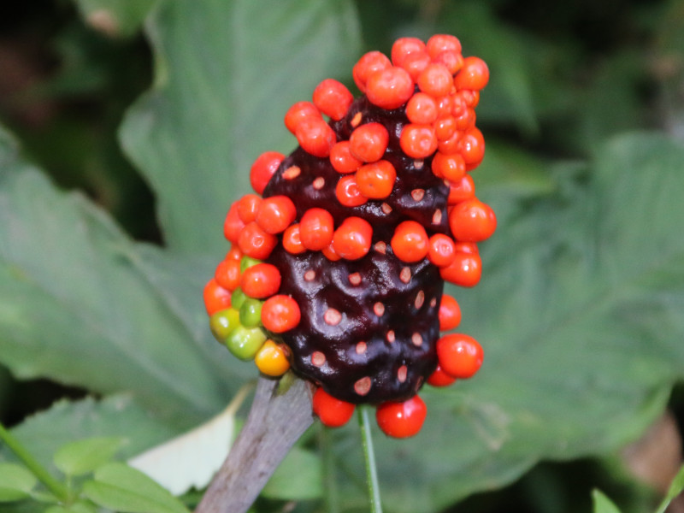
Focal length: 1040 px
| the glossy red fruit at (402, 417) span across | 0.7 cm |
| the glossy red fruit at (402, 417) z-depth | 22.1 cm |
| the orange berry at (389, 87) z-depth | 19.5 cm |
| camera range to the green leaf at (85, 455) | 21.7 cm |
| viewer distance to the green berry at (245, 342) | 21.3 cm |
